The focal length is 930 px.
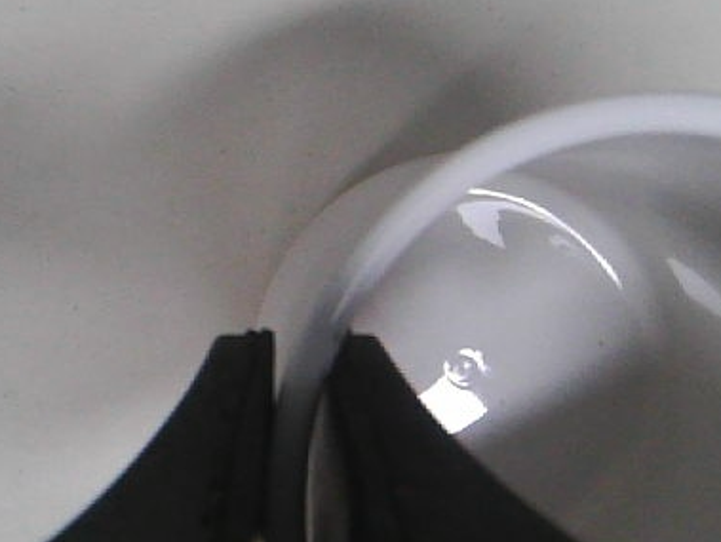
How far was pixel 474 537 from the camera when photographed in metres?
0.071

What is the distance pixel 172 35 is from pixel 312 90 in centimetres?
2.9

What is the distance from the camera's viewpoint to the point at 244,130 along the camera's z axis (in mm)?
178

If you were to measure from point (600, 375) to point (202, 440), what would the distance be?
0.369ft

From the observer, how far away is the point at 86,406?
177 mm

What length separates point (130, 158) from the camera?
0.568 feet

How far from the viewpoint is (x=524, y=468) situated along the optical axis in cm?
18.3

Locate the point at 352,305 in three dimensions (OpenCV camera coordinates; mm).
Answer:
(-1, 4, 106)

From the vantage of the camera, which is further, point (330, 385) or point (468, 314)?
point (468, 314)

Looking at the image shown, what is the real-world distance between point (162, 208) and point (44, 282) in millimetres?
26

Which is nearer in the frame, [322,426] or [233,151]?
[322,426]

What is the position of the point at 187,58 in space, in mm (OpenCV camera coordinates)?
(-33, -40, 174)

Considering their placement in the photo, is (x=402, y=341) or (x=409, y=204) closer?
(x=409, y=204)

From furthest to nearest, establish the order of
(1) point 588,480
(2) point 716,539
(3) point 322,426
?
(1) point 588,480 > (2) point 716,539 > (3) point 322,426

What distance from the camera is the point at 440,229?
0.176 m

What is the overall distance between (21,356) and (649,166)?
11.4cm

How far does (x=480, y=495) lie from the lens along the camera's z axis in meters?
0.079

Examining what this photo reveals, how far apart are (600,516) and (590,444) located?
13mm

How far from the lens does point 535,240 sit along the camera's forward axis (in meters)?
0.178

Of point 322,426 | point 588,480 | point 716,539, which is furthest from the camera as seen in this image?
point 588,480

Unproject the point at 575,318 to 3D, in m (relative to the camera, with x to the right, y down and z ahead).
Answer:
(0.040, 0.009, 0.181)

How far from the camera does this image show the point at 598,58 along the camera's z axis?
0.642 ft
